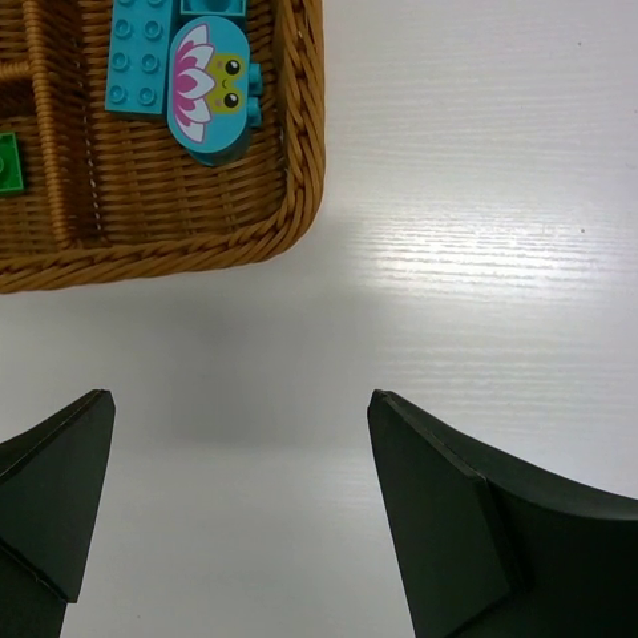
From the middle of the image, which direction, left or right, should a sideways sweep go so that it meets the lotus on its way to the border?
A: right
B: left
B
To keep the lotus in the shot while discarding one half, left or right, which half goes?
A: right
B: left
A
